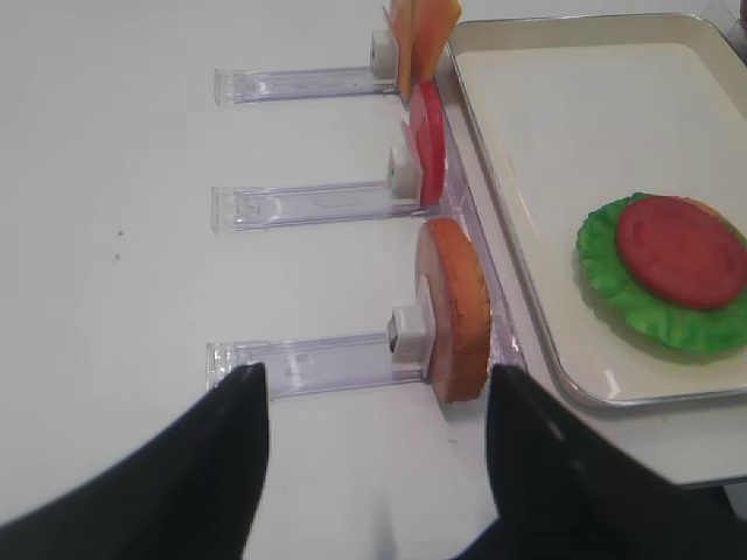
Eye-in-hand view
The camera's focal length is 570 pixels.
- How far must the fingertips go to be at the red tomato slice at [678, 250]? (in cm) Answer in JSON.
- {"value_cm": 30.7}
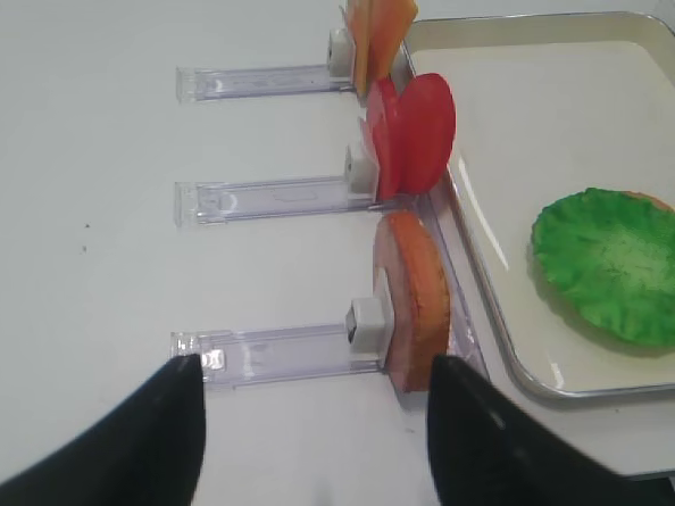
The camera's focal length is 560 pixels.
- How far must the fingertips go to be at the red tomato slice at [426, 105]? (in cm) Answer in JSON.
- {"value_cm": 28.2}
